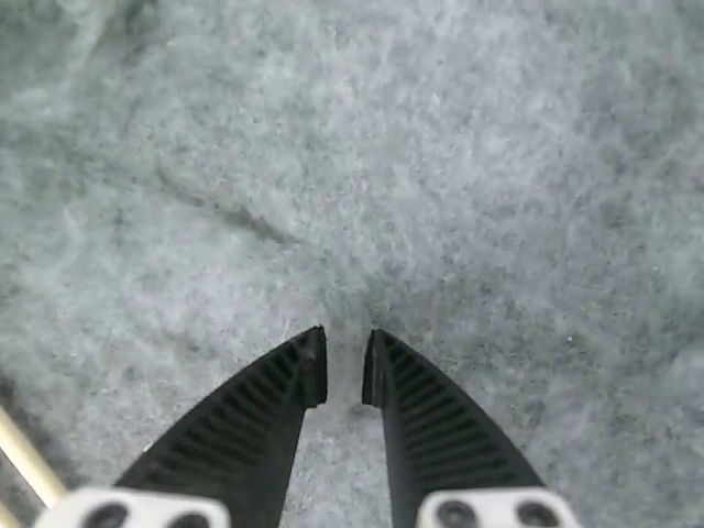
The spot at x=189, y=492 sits 7.7 cm from the camera.
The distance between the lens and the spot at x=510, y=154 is 13.2 cm.
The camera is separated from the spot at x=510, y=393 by 13.6 cm.
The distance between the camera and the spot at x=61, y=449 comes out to 13.7 cm.
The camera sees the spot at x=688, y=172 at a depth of 13.2 cm.
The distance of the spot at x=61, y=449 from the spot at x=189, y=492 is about 8.3 cm.
